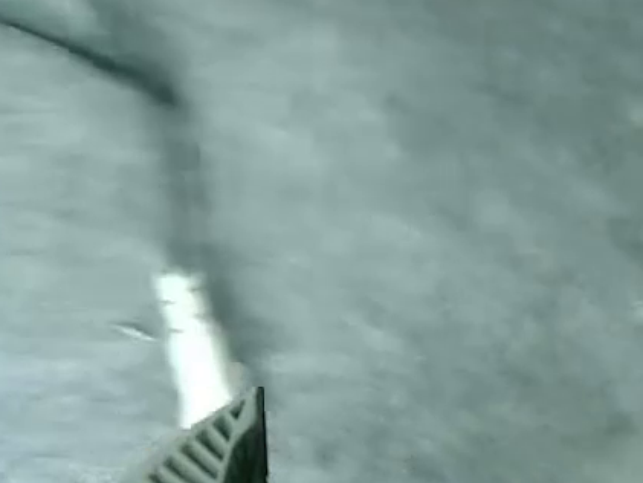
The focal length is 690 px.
**Please report the distance between the lens and the indistinct white strip near (x=191, y=350). A rough figure will do.**
Around 0.16 metres.

**How far does the camera sit from point (x=339, y=31)? A rough figure will do.**
Around 0.15 metres.

**Which is closer: point (x=368, y=274), point (x=313, y=16)?**
Point (x=313, y=16).

**Need the closer of point (x=373, y=95) and point (x=104, y=309) to the camera.**
Point (x=373, y=95).

**From where this photo was taken, how far away is point (x=113, y=8)? A rough figure will do.**
Around 0.15 metres.

